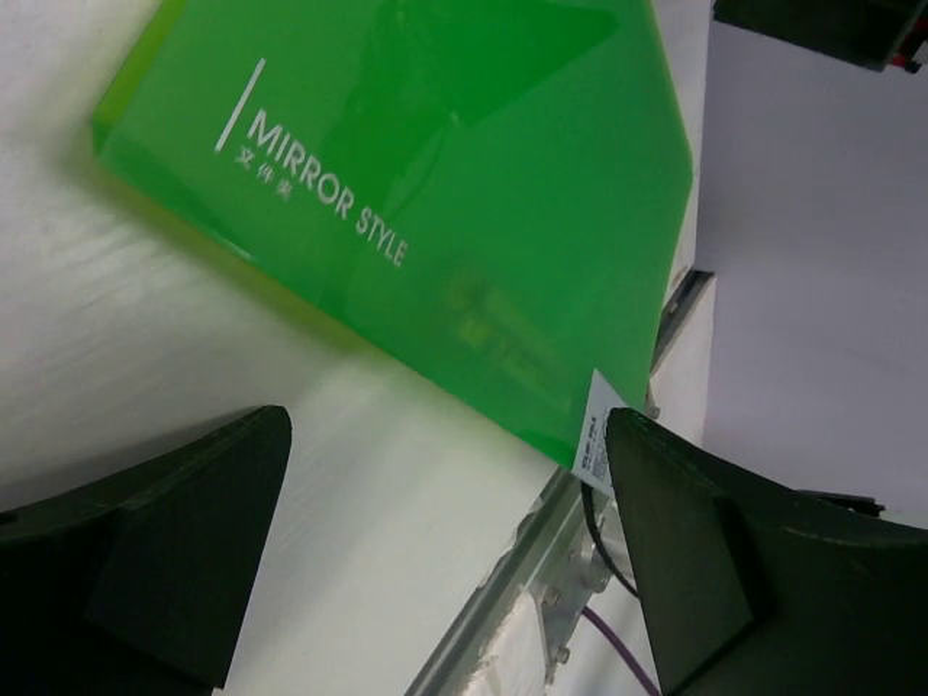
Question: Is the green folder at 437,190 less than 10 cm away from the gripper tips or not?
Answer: yes

